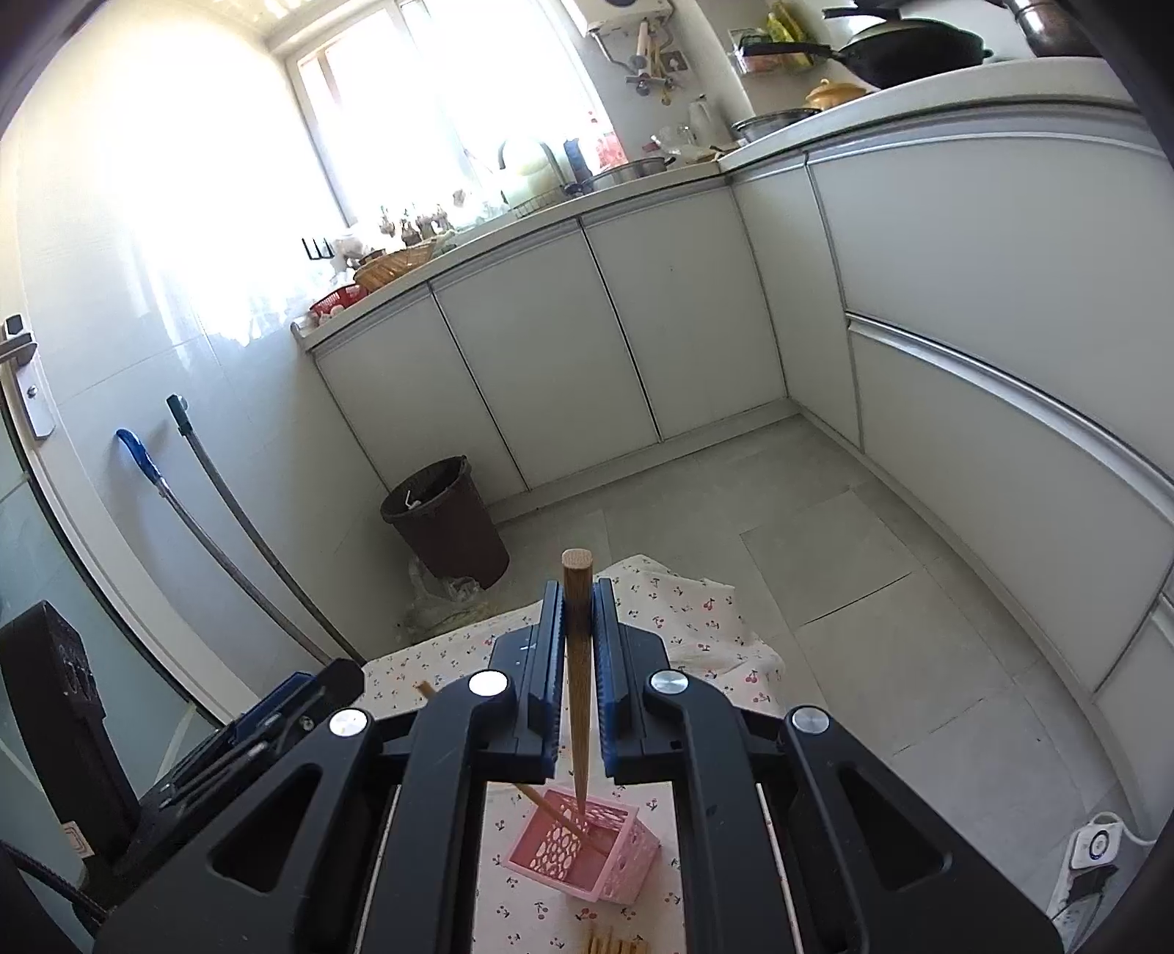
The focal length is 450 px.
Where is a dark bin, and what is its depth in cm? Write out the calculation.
Pixel: (450, 531)
Edges: (410, 547), (488, 513)
Span in pixels = √((488 − 410)² + (547 − 513)²) = 85 px
Physical span ≈ 21.4 cm
Distance = focal length × physical span ÷ span in pixels = 450 × 21.4 ÷ 85 = 113.3 cm
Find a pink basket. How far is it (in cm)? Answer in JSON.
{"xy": [548, 853], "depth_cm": 26.1}
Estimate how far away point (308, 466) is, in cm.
95.9
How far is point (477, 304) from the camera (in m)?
1.043
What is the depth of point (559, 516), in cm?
131.1
